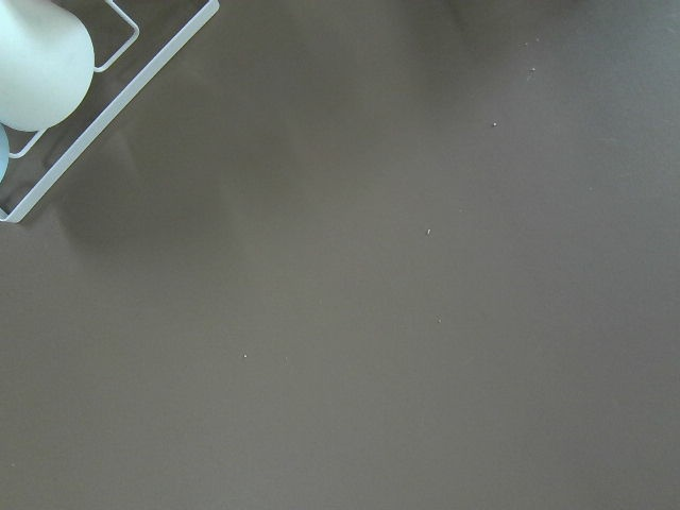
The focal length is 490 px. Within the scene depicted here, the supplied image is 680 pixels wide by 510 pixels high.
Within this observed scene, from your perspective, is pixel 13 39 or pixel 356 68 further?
pixel 356 68

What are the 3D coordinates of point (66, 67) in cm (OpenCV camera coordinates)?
(-15.0, -10.4, 26.9)

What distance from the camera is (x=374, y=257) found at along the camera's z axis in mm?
362

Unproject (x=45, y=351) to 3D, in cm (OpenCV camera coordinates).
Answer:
(-22.3, 7.0, 37.2)

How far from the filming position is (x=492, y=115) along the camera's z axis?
0.360 m

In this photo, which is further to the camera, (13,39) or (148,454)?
(148,454)

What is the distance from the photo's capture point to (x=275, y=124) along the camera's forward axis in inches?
14.39

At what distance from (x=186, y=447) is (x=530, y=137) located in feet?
1.117

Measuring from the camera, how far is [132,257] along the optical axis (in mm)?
369

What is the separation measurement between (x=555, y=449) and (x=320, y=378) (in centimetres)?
17.7

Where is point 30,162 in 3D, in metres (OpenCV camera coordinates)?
(-0.233, -0.072, 0.371)

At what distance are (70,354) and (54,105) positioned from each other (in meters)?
0.189

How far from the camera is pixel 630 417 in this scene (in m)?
0.355

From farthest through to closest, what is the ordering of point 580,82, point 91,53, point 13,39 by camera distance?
1. point 580,82
2. point 91,53
3. point 13,39

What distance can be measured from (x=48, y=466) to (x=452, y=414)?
0.305m

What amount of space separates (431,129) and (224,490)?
0.307m

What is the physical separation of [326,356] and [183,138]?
0.194m

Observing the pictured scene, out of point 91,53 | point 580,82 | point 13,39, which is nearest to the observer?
point 13,39

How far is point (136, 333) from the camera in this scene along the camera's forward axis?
36.9 centimetres

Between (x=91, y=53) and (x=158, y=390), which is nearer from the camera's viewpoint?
(x=91, y=53)

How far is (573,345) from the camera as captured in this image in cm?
35.7

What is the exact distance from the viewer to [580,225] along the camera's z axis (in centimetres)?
35.7

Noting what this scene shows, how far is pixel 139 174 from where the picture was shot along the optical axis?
369 millimetres
